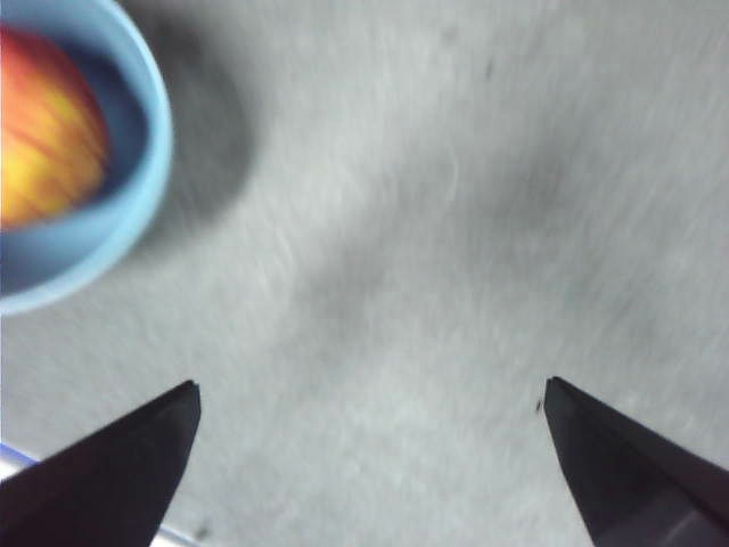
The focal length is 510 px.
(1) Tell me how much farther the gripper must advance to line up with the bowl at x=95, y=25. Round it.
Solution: Around 11 cm.
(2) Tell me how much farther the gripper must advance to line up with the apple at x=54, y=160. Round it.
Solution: Around 6 cm.
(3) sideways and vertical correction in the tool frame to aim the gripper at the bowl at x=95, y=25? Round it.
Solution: Left by 10 cm; up by 9 cm.
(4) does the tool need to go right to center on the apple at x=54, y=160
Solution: No.
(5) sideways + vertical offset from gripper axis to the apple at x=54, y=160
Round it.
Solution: Left by 10 cm; up by 5 cm.
